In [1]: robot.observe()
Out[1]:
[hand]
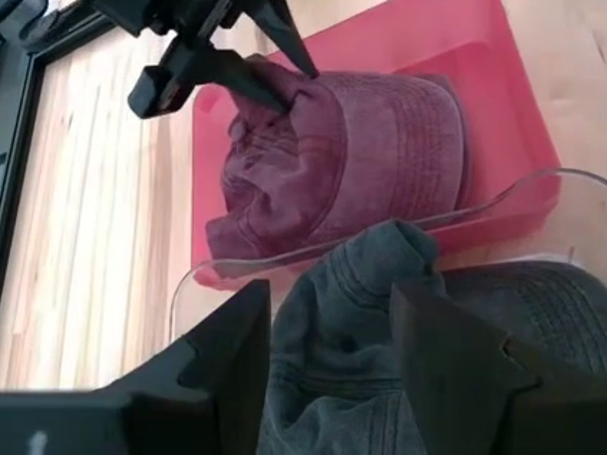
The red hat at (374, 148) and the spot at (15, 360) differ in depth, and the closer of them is the red hat at (374, 148).
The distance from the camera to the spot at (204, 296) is 43 centimetres.
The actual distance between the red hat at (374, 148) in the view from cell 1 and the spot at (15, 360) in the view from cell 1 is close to 48 centimetres.
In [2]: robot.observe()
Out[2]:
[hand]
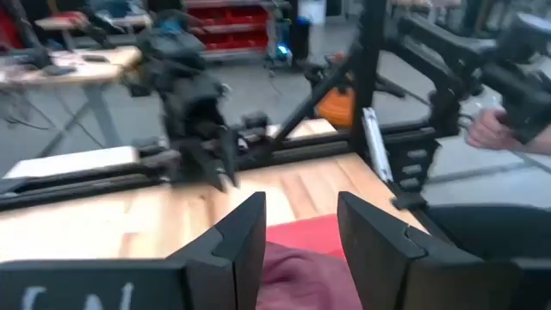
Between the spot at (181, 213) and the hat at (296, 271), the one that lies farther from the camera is the spot at (181, 213).
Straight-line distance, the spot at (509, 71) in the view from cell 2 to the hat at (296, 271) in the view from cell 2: 55 centimetres.
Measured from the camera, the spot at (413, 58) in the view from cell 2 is 68 centimetres away.
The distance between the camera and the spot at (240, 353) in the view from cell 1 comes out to 7 centimetres.
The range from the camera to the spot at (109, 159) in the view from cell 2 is 62 centimetres.
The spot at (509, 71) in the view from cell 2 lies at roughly 52 centimetres from the camera.
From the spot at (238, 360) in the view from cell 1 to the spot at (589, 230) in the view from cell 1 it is 30 centimetres.
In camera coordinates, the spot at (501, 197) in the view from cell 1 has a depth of 30 centimetres.
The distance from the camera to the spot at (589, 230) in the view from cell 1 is 30 centimetres.
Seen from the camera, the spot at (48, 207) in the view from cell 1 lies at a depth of 59 centimetres.
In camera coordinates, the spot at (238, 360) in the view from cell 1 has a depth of 7 centimetres.
